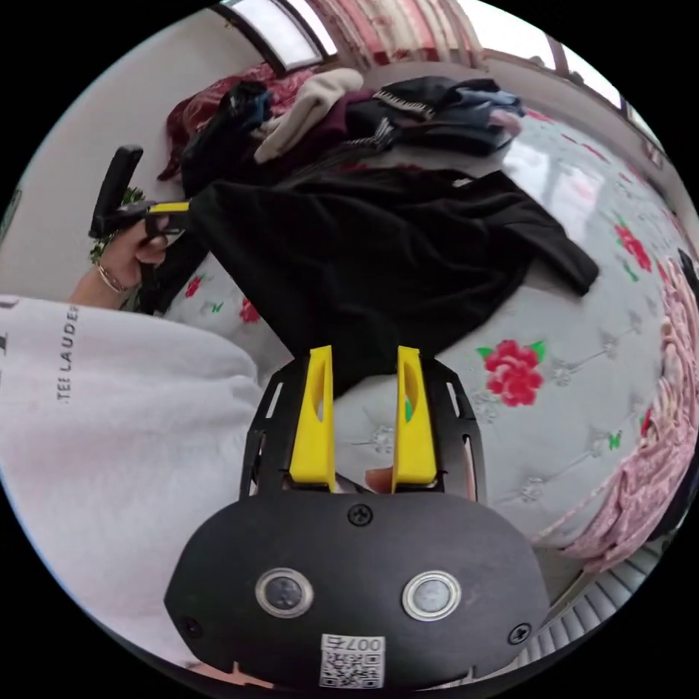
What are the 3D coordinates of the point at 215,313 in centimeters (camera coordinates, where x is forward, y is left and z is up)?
(43.4, 32.0, 8.6)

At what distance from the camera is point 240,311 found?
401 mm

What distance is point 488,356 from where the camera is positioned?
222 millimetres

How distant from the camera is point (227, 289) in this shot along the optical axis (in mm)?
451

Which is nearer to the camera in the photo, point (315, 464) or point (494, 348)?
point (315, 464)

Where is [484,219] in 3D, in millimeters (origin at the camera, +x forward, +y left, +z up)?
(236, -199, 194)

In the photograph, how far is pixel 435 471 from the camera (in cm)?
5.7

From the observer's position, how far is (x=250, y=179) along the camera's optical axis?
0.524 meters

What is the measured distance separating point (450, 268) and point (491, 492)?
0.935 ft

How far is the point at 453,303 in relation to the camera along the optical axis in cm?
24.1

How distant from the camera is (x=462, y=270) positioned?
9.65 inches

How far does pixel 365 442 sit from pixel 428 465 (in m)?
0.194

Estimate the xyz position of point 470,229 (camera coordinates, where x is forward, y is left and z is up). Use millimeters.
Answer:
(230, -165, 165)

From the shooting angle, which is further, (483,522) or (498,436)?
(498,436)

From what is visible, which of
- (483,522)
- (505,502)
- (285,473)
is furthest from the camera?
(505,502)

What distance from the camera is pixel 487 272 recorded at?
237mm

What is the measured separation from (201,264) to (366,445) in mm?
734

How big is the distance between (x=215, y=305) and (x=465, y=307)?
1.723 ft

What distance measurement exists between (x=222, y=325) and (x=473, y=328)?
0.471 m

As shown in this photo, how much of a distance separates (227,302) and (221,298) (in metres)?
0.037

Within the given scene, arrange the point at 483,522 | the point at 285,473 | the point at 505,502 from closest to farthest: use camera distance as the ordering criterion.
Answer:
1. the point at 483,522
2. the point at 285,473
3. the point at 505,502

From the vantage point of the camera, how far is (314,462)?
0.204 ft

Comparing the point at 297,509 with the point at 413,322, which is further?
the point at 413,322
